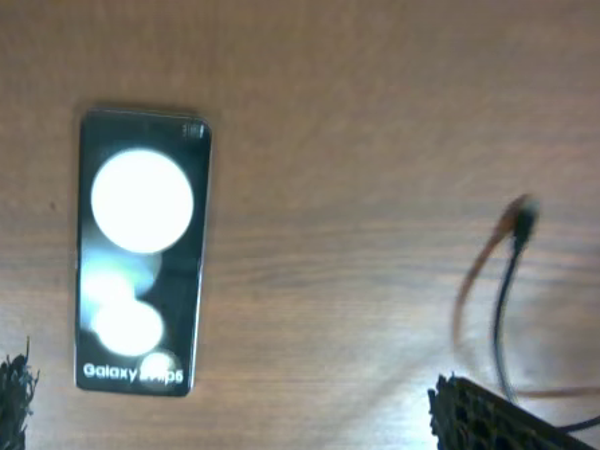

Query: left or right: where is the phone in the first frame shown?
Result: left
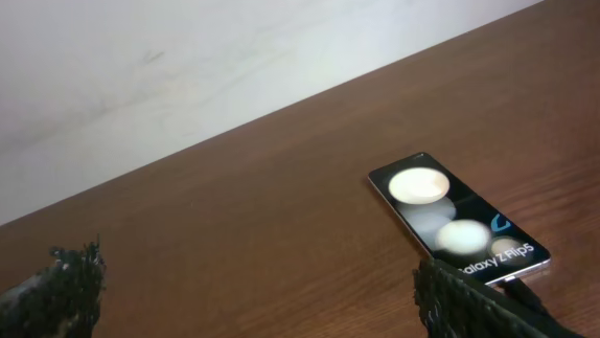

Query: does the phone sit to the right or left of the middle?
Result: right
